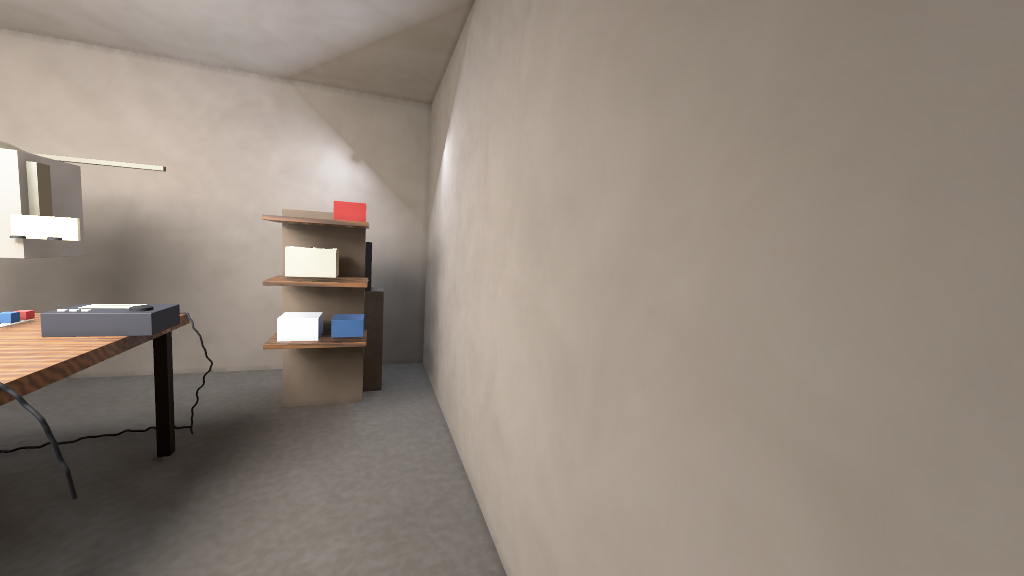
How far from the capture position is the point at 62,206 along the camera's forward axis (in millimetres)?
2248

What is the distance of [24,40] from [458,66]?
3285 mm

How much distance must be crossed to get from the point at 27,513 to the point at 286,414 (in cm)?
118.3

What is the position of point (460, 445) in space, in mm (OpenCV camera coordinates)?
(-309, 944, 2314)

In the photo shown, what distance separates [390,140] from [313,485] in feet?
9.994

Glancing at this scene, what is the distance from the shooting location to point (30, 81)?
114.14 inches

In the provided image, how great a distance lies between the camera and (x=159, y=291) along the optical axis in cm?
330.1

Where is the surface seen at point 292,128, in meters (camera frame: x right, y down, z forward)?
(-1.985, -1.442, 3.490)

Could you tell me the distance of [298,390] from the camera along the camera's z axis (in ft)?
9.415

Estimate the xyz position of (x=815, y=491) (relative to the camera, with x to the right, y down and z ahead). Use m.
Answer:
(0.366, 0.245, 0.465)

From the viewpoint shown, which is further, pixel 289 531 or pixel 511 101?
pixel 289 531

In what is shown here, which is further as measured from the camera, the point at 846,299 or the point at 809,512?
the point at 809,512

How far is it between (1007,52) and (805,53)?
0.624 feet

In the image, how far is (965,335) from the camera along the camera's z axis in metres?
0.350

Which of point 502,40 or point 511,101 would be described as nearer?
point 511,101

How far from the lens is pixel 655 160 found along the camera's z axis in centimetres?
74.4

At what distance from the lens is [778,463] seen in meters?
0.508

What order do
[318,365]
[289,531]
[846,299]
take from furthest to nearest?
[318,365], [289,531], [846,299]

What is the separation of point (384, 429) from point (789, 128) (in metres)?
2.695

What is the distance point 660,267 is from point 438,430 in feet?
7.535

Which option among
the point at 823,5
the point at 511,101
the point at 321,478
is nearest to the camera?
the point at 823,5

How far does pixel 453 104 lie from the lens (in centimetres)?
275.1

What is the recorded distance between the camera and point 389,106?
3.736m
